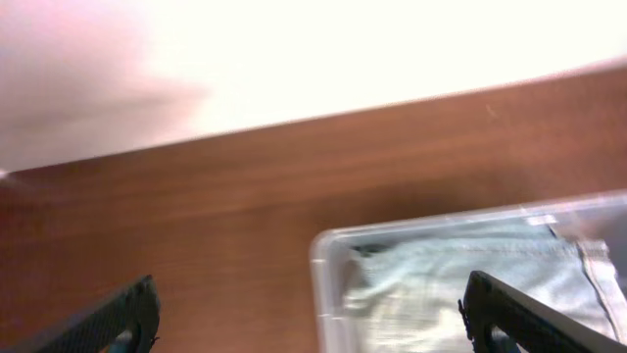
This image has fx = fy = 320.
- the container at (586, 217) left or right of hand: right
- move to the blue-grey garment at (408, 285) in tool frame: 4.3 inches to the right / 8.2 inches down / 8.2 inches forward
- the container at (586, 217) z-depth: 14.3 inches
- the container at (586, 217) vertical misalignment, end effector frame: 5.1 inches down
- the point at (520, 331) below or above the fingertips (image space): below
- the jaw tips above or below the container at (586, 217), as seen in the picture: below
